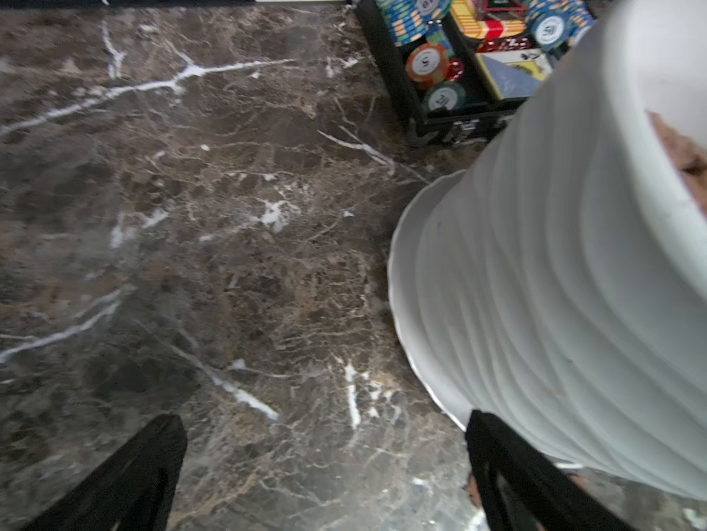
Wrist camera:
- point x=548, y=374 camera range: 129 millimetres
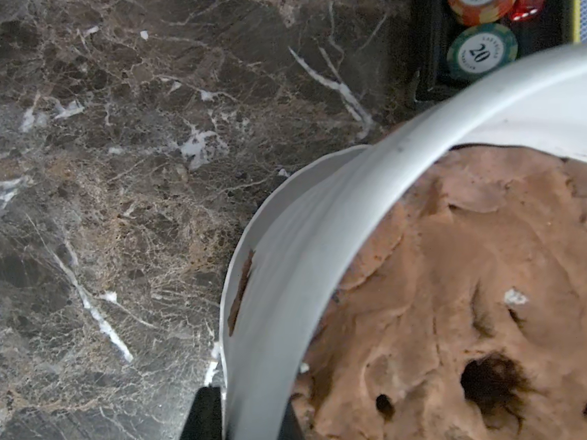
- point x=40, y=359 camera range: 210 millimetres
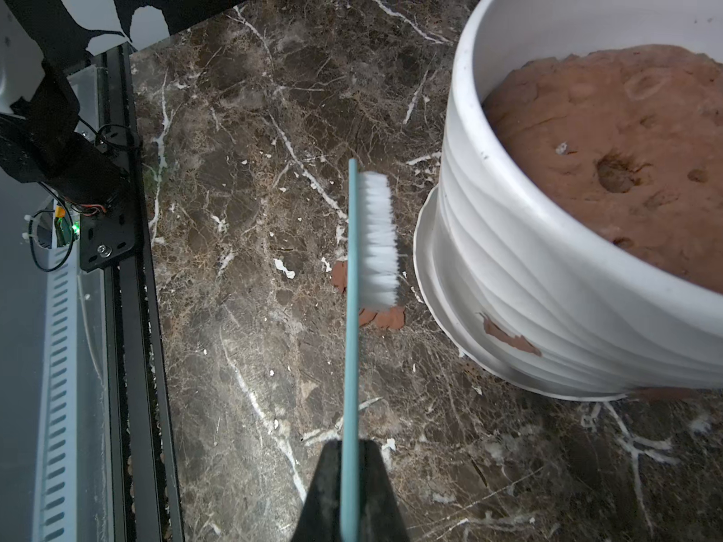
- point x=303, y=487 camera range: 231 millimetres
